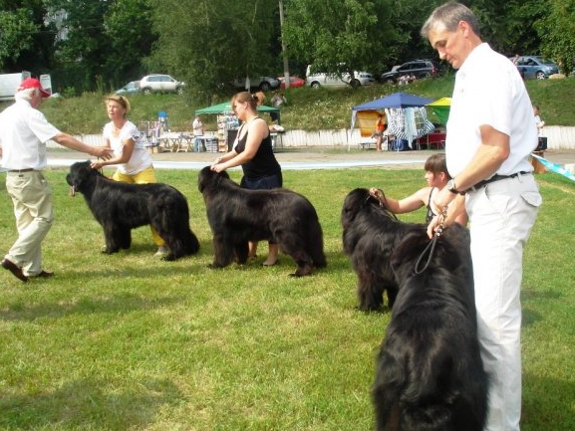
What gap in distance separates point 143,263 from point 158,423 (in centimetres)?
415

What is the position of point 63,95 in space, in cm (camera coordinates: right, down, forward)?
(-1535, -826, 4454)

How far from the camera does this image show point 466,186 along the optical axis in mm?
3073

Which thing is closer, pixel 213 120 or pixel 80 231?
pixel 80 231

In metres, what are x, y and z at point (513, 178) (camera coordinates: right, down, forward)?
(1.07, -0.18, 3.06)

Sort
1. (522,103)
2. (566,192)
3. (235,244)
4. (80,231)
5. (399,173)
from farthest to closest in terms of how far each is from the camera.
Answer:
(399,173) > (566,192) > (80,231) > (235,244) > (522,103)

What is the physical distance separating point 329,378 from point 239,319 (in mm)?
1467

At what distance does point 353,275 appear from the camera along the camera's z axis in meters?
6.85

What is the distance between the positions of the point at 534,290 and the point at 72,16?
50771 mm

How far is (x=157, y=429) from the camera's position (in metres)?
3.75

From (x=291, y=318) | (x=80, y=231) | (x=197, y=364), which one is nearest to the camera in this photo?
(x=197, y=364)

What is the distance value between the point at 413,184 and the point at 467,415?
10.8 m

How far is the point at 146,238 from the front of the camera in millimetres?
9158

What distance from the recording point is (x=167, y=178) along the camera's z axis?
50.7 feet

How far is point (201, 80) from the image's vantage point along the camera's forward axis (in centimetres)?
3753

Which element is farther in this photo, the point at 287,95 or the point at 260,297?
the point at 287,95

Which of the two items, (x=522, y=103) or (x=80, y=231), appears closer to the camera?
(x=522, y=103)

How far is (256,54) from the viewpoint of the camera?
3851 centimetres

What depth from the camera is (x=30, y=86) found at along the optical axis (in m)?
6.83

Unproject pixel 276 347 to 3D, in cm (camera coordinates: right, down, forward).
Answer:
(-8, 100, 487)

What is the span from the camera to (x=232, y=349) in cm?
488

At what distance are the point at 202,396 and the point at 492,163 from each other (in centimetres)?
235

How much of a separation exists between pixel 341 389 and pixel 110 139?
16.2 ft
